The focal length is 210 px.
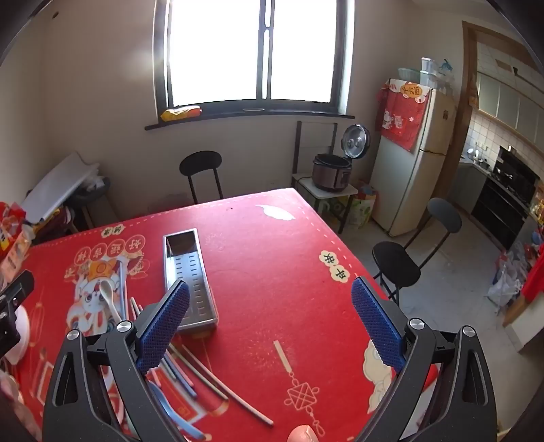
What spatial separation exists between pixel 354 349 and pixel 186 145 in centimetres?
134.9

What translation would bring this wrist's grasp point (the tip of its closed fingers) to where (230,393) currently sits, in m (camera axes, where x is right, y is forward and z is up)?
(-0.067, 0.146, -0.256)

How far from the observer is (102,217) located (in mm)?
1139

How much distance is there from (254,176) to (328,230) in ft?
3.391

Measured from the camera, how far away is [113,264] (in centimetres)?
48.3

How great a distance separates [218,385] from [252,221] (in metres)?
0.478

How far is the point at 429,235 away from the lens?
178.6 cm

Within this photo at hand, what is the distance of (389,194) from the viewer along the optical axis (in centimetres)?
162.1

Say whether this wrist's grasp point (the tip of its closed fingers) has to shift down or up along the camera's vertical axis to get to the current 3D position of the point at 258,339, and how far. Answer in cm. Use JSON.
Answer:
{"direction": "down", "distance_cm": 18.5}

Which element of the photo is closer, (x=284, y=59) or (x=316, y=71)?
(x=284, y=59)

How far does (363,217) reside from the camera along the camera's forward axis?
175.4 cm

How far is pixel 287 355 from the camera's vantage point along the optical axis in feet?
1.126

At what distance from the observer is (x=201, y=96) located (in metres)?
1.169

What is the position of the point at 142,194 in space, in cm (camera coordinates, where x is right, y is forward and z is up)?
(-86.5, 126.0, 21.5)

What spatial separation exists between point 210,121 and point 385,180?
59.03 inches

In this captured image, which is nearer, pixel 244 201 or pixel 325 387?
pixel 325 387

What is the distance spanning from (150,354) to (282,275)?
0.448 metres

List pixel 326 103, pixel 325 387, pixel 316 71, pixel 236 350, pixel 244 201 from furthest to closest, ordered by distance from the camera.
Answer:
pixel 326 103, pixel 316 71, pixel 244 201, pixel 236 350, pixel 325 387

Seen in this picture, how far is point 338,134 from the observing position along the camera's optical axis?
1.566 metres

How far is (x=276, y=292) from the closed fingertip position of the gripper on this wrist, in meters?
0.351

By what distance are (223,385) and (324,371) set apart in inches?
7.34

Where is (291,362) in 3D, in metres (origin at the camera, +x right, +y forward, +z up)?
(0.044, 0.331, -0.256)

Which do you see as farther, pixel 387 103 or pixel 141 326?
pixel 387 103

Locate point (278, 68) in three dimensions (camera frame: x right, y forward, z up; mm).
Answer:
(74, 1213, 1148)

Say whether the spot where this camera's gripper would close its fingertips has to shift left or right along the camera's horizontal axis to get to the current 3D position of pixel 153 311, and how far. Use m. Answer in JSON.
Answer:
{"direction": "left", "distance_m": 0.054}

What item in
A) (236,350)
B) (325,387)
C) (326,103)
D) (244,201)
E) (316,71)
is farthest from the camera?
(326,103)

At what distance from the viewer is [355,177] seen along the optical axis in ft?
6.162
